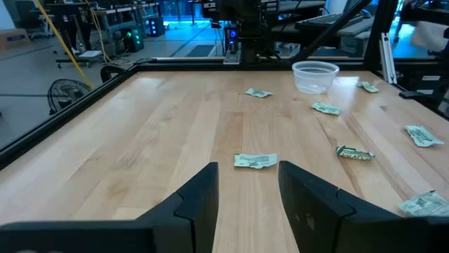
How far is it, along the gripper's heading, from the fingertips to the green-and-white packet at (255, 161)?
19.5 centimeters
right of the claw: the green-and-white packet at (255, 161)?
yes
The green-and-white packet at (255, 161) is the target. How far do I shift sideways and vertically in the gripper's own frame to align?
3.0 centimeters right / 9.9 centimeters down
